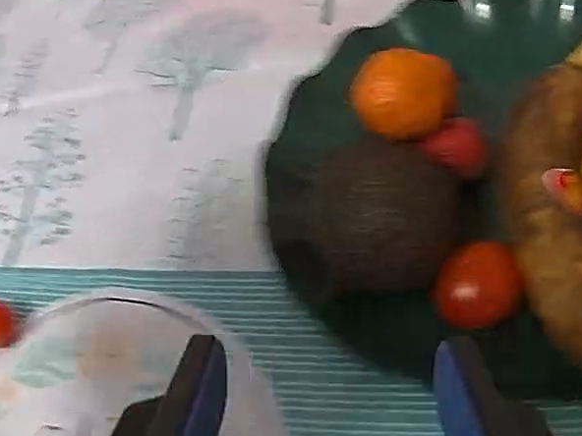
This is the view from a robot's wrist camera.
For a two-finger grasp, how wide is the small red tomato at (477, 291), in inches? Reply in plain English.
In reality, the small red tomato at (477, 291) is 1.4 inches wide.

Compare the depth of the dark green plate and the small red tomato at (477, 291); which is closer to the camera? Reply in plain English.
The dark green plate and the small red tomato at (477, 291) differ in depth, and the closer of them is the small red tomato.

